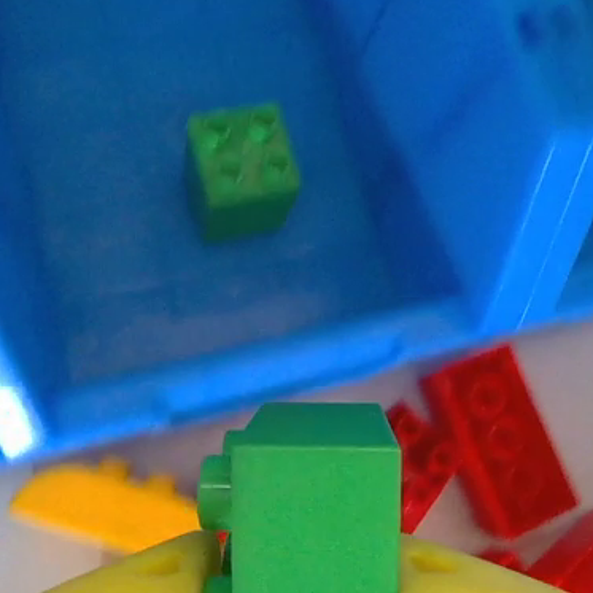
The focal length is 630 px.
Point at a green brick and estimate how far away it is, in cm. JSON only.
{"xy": [315, 511], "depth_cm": 6.9}
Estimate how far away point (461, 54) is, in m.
0.17
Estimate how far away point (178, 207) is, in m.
0.24
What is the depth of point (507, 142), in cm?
15.9
